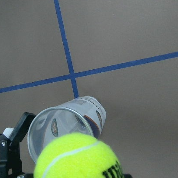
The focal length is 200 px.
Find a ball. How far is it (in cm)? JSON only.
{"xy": [78, 157], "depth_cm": 12.9}
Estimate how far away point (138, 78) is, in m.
0.394
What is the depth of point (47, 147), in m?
0.148
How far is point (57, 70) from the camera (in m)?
0.435
